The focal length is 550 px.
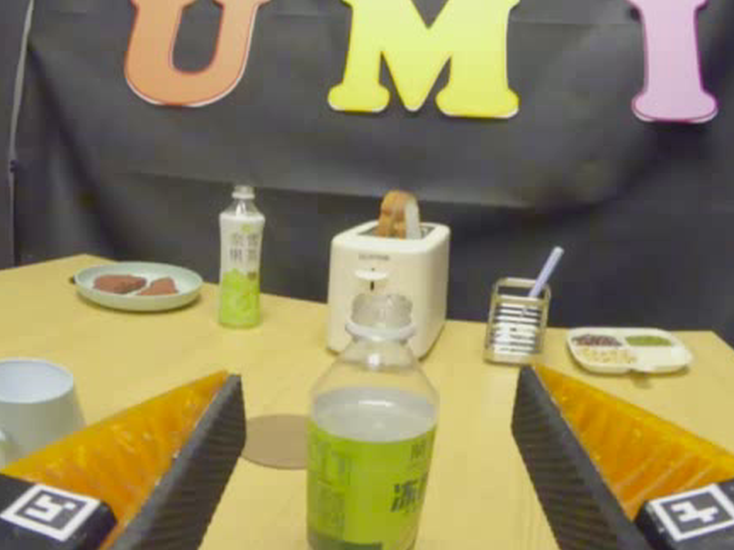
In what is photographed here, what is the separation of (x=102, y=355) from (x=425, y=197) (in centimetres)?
58.0

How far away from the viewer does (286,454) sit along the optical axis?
44.3 cm

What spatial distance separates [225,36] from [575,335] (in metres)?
0.863

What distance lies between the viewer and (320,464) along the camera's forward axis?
0.244 metres

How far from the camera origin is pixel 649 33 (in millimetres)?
741

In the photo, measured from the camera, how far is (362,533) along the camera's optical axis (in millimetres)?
243

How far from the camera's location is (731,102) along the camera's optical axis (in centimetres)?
72.1

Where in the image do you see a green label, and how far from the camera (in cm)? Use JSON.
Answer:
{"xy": [372, 462], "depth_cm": 23.2}

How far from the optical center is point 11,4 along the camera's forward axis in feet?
3.124

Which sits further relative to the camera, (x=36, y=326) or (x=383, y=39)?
(x=383, y=39)

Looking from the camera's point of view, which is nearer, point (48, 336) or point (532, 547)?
point (532, 547)

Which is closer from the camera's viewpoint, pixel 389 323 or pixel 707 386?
pixel 389 323

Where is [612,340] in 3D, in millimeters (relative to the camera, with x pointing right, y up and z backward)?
(310, -111, -654)

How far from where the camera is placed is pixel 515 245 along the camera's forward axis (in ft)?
2.887

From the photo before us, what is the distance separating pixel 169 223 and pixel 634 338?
2.755ft

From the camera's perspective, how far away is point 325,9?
888mm

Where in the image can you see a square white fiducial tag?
(50, 511)

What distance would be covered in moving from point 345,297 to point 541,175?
422 mm

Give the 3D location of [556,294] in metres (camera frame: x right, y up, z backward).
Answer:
(0.312, -0.047, -0.878)
